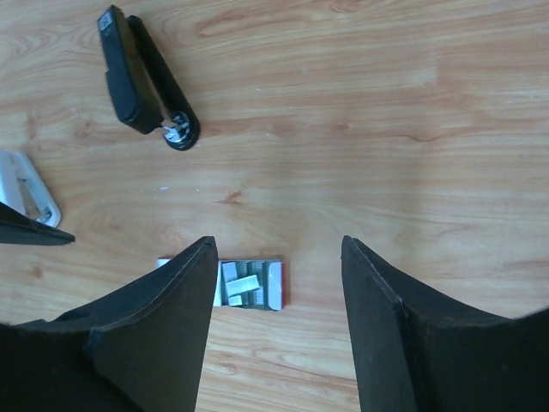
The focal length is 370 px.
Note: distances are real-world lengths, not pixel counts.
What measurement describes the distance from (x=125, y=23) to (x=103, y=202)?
175 mm

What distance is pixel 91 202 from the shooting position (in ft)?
1.272

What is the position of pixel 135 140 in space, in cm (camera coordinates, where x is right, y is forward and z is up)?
(-13.9, 36.7, 6.5)

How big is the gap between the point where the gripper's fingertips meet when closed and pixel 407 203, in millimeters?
154

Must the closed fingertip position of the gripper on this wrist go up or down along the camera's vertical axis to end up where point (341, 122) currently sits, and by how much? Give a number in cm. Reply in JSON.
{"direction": "up", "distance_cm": 8.2}

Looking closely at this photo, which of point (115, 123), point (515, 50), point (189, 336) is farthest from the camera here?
point (115, 123)

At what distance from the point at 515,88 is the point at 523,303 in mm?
141

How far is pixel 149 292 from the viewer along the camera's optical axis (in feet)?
0.300

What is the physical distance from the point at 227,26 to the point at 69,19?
210mm

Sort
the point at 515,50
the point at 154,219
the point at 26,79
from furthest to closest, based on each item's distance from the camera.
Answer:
the point at 26,79
the point at 154,219
the point at 515,50

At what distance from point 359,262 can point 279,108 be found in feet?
0.719

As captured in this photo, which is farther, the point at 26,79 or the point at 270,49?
the point at 26,79

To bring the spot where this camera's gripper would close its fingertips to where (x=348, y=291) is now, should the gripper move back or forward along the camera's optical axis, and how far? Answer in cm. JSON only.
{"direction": "back", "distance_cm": 2.1}

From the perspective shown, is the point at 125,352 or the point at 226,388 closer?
the point at 125,352

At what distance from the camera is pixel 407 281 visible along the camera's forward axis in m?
0.097

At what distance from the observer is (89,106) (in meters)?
0.393

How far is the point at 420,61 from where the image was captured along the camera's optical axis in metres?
0.264

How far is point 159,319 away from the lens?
8.2 cm

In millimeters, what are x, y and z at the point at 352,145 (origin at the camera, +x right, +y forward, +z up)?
(60, 282, 46)

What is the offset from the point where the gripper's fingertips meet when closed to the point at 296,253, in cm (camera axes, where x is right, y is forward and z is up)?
(2.2, 14.7, -2.1)

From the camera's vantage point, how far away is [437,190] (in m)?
0.257

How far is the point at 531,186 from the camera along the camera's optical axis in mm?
235

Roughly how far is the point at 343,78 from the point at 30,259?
39.5 centimetres

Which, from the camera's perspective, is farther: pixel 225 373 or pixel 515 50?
pixel 225 373

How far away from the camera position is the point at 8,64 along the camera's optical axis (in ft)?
1.478

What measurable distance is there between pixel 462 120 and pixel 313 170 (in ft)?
0.368

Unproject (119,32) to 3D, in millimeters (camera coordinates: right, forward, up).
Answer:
(-136, 322, 153)
